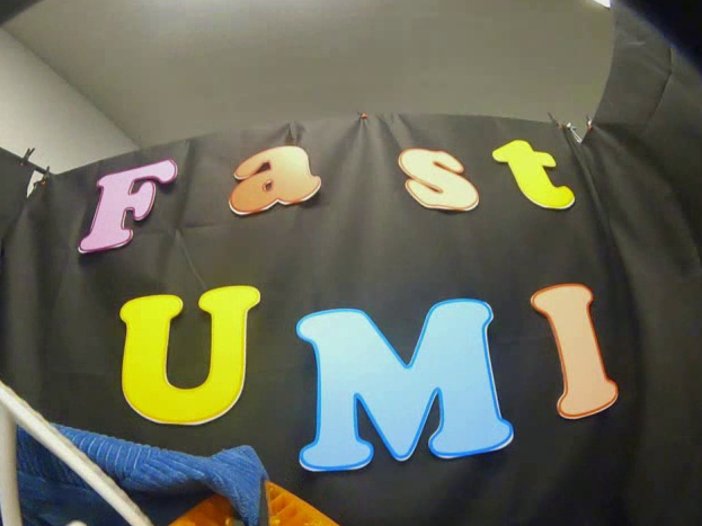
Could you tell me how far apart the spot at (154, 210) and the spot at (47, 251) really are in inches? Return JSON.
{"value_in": 13.9}
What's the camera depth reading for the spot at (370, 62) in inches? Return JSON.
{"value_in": 77.5}
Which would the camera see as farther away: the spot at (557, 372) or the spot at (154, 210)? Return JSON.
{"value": "spot at (154, 210)"}
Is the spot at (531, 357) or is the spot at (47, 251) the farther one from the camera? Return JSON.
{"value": "spot at (47, 251)"}
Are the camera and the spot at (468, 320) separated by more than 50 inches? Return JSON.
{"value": false}
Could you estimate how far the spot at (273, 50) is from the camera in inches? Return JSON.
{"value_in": 71.1}
